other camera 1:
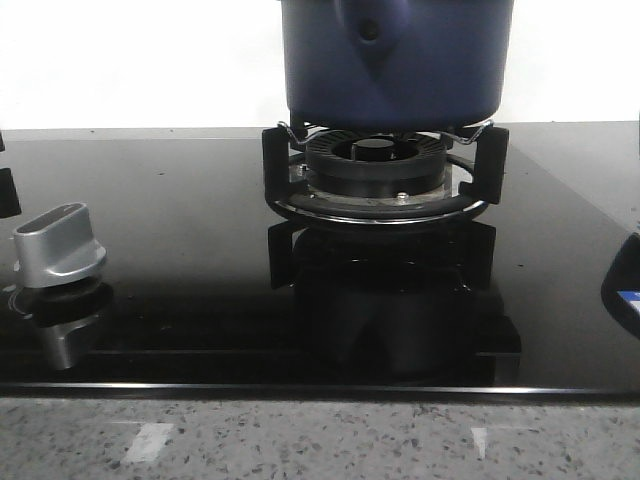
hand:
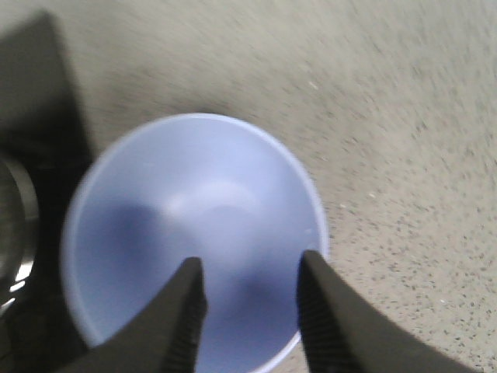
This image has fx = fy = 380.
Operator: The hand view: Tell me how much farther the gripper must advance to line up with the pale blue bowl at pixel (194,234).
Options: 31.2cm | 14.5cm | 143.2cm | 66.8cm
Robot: 14.5cm
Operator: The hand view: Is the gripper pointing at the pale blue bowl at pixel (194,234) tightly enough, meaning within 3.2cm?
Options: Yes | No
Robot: No
